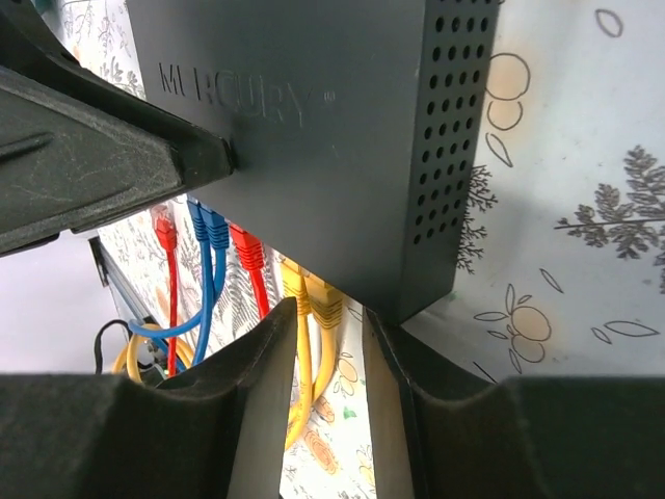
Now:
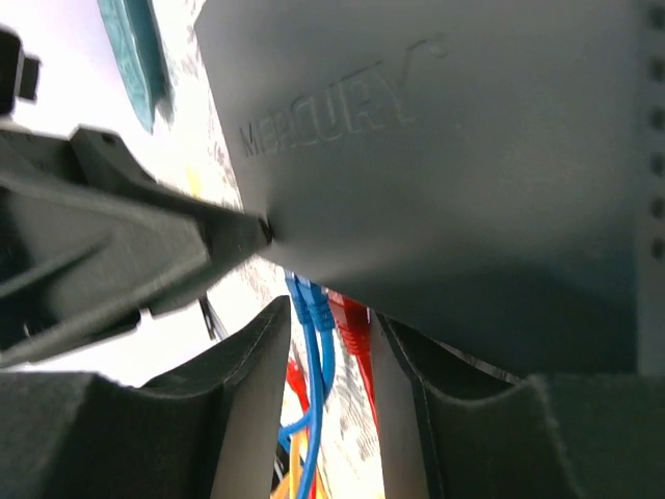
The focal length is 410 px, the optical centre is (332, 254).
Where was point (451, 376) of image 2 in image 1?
on the gripper
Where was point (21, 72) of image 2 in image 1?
out of view
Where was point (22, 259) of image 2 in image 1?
out of view
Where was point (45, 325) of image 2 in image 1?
out of view
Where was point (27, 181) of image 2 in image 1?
out of view
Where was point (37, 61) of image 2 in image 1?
out of view
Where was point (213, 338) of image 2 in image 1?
[105, 283]
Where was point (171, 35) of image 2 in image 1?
out of view
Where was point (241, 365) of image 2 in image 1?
on the gripper
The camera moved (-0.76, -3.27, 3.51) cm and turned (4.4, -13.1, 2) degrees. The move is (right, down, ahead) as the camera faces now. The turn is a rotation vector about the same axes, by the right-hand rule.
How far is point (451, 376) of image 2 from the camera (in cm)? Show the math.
Match in image 1: it moves with the camera, so can't triangulate
Depth: about 7.8 cm
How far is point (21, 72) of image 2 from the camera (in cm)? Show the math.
Match in image 1: out of view, so can't triangulate
Depth: about 19.4 cm
